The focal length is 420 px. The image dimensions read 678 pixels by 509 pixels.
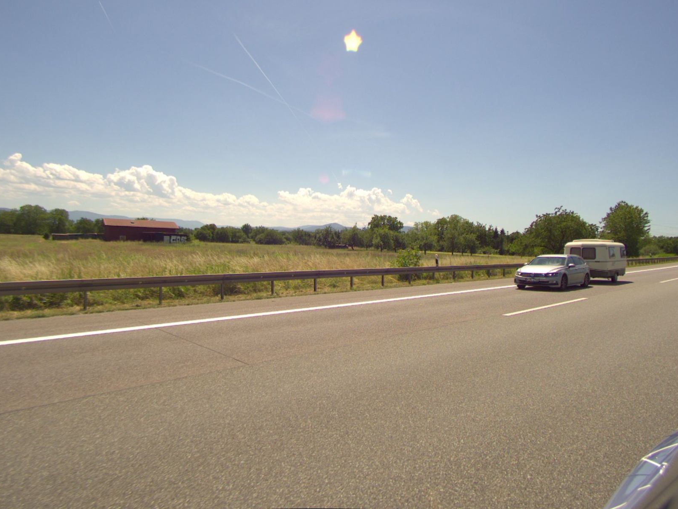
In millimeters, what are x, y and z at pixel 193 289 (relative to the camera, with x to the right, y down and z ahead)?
(-5226, 1217, 14809)

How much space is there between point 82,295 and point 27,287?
281 cm

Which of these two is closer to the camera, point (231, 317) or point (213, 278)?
point (231, 317)

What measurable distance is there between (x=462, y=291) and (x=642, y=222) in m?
65.4

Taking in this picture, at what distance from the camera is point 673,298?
45.1 feet

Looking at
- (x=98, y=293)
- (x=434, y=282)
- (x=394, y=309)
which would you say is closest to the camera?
(x=394, y=309)

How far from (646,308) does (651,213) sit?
224 feet

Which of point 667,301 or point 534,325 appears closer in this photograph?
point 534,325

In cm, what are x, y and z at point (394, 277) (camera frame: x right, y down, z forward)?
(288, 117, 2229)

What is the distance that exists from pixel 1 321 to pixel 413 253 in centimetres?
1930

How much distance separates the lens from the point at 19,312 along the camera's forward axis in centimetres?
1003

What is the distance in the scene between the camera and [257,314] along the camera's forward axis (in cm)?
972

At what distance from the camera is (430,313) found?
10.2 m

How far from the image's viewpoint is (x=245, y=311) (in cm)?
1031

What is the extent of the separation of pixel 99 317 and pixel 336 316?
17.5ft

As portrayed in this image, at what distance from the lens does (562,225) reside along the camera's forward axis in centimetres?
6921

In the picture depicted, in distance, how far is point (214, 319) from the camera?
356 inches

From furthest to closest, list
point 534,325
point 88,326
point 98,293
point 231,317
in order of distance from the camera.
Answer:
point 98,293 → point 231,317 → point 534,325 → point 88,326

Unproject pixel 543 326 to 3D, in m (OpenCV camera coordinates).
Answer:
(4.02, 1.37, 8.56)

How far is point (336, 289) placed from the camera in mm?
15653

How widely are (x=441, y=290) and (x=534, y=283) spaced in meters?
5.68

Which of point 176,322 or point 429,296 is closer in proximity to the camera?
point 176,322

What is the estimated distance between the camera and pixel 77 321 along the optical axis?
866 cm
